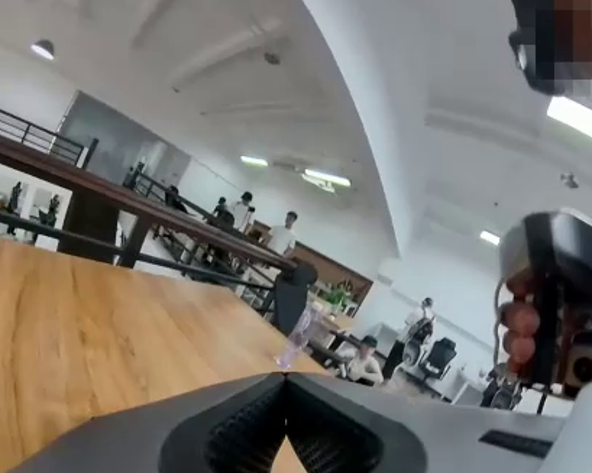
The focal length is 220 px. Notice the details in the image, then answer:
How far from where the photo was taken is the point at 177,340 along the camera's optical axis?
0.460 metres

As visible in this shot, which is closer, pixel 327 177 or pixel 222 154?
pixel 327 177

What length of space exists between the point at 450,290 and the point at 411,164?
2886 mm

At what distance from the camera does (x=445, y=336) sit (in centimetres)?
363.0

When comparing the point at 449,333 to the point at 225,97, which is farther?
the point at 225,97

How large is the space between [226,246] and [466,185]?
3866 mm

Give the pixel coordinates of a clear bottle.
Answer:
[294, 339]

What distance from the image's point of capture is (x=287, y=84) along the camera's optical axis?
331.2cm

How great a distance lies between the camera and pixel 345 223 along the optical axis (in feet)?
18.283

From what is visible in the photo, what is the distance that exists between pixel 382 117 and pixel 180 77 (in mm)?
4961

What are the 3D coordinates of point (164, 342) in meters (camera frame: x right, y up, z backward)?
(-0.309, -0.240, -0.424)

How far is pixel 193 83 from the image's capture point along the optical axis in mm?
4295

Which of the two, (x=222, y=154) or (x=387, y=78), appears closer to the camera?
(x=387, y=78)

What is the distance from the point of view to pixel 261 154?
5978 millimetres

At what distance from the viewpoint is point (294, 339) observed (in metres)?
0.638

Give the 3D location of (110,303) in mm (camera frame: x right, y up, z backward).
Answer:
(-461, -152, -425)

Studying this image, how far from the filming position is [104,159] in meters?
4.472

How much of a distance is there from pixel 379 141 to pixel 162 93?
5.787 m
